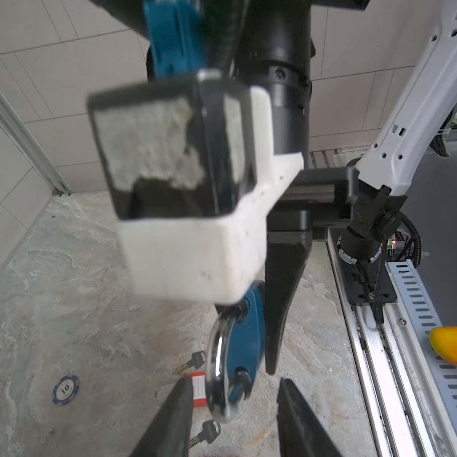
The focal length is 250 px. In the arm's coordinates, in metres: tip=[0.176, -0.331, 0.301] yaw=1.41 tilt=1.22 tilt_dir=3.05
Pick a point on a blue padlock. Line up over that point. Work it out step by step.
Blue padlock: at (246, 340)
Where the gripper would land: (231, 390)
Error right in the image ≈ 0.005 m
Error up in the image ≈ 0.023 m
Image right, in the arm's axes = (cos(yaw), sin(yaw)) = (cos(1.41), sin(1.41)) = (0.160, 0.987)
Image up, in the arm's axes = (-sin(yaw), cos(yaw)) = (-0.987, 0.160)
Move = error right × image right + error up × image up = 0.005 × (0.160, 0.987) + 0.023 × (-0.987, 0.160) = (-0.022, 0.009) m
New position = tip + move = (0.176, -0.331) + (-0.022, 0.009) = (0.154, -0.322) m
Distance to move = √((-0.022)² + 0.009²) = 0.024 m
Already lined up (within 0.02 m)? 0.024 ≥ 0.02, so no
